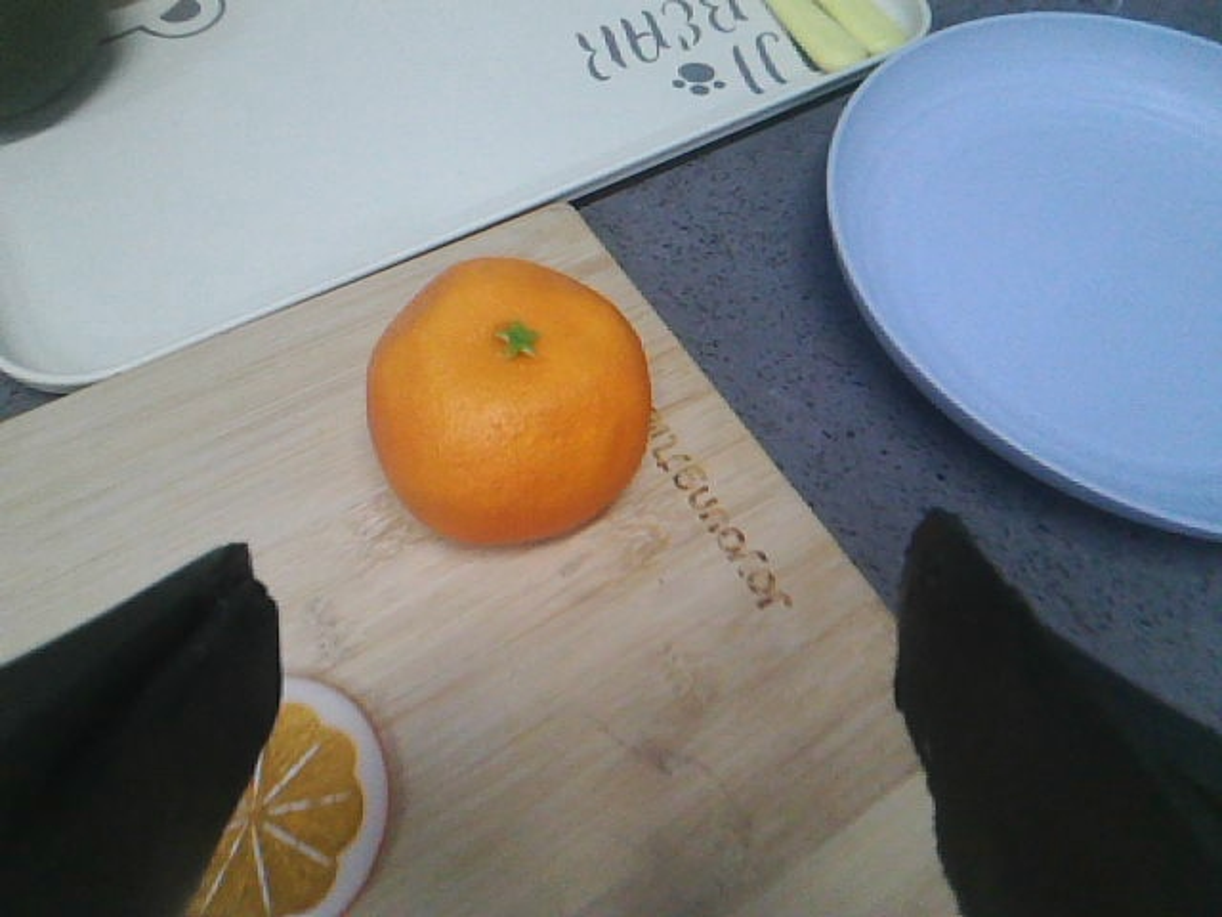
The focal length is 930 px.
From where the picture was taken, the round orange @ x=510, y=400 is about 9 in away.
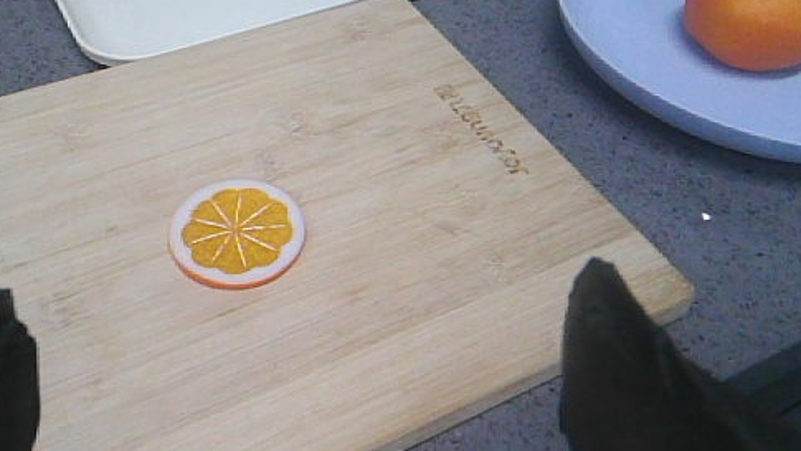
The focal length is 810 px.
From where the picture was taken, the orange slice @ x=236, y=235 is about 13 in away.
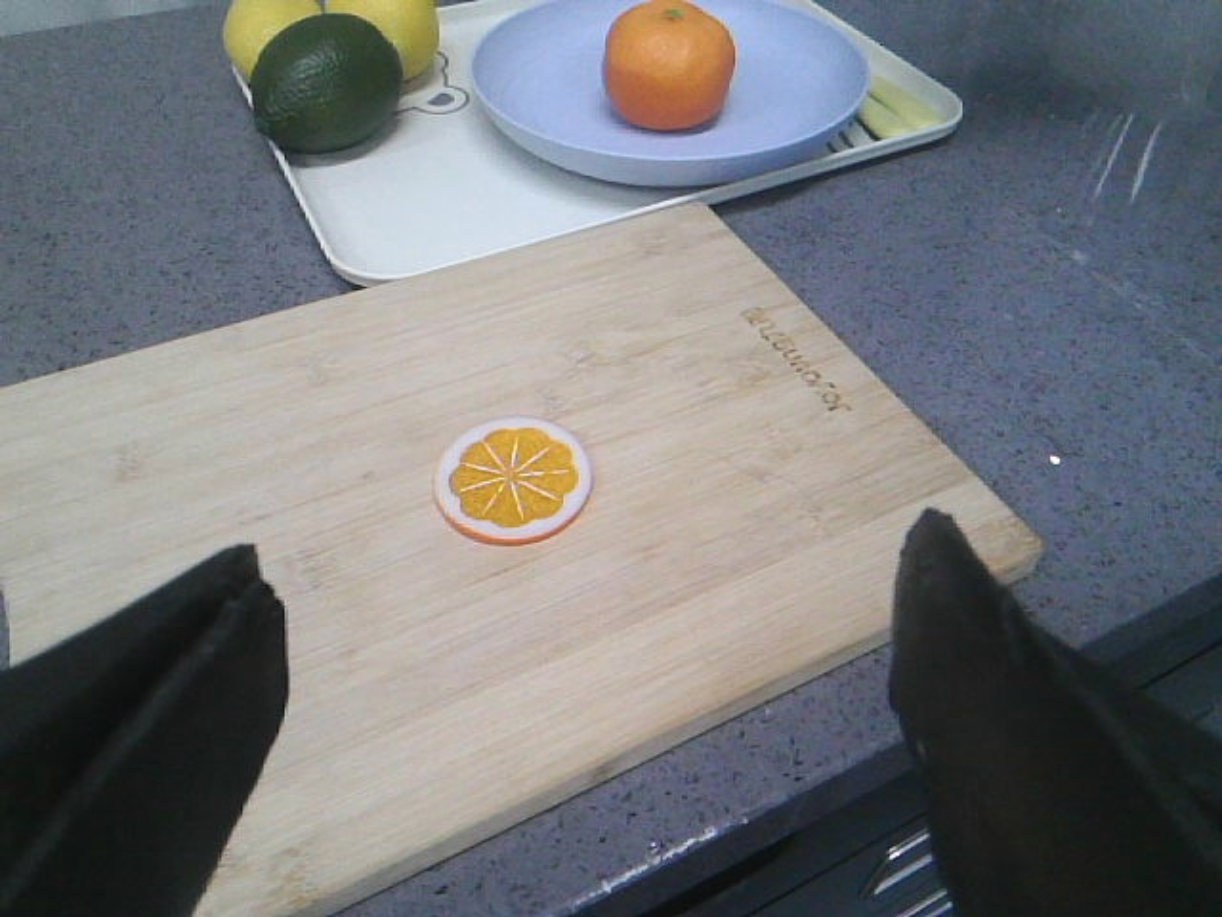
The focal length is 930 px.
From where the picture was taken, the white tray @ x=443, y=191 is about 20 in away.
